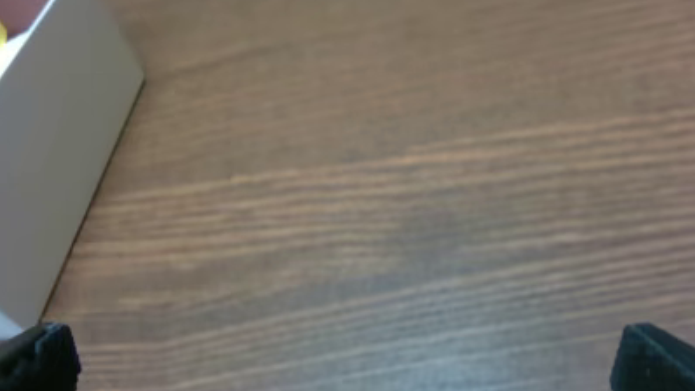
From this vantage point, how far off is the surface at (344, 238)?
Answer:
274 millimeters
Tell me the distance from the camera to the surface at (102, 191).
Answer:
323 millimeters
Which is nearer to the camera, would you say: the surface at (306, 238) or the surface at (578, 320)?
Answer:
The surface at (578, 320)
Depth of the surface at (385, 133) from the viewer?
Answer:
313 millimeters
How far does the camera sit from the surface at (189, 233)?
Answer:
292 millimeters
How long would a straight line from the surface at (385, 133) to the surface at (344, 238) be?
Answer:
71 millimeters
